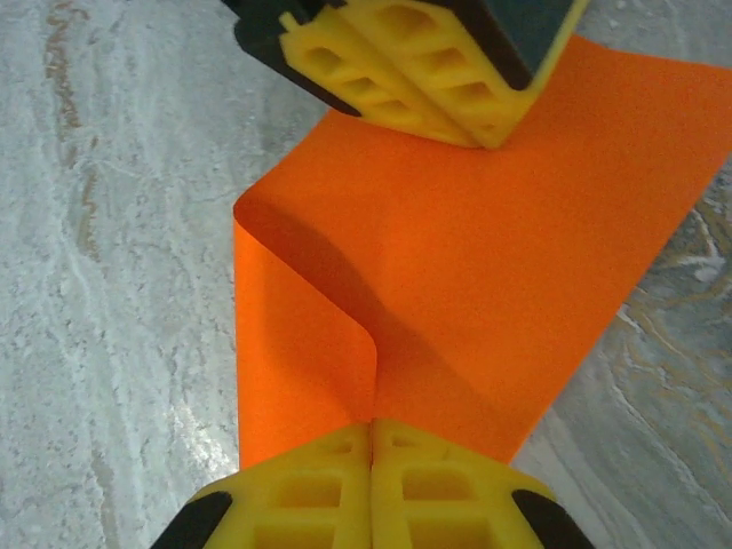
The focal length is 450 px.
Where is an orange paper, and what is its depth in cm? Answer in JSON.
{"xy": [428, 285], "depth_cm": 11.3}
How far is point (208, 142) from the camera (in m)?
0.15
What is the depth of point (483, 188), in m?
0.12
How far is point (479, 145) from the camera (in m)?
0.12
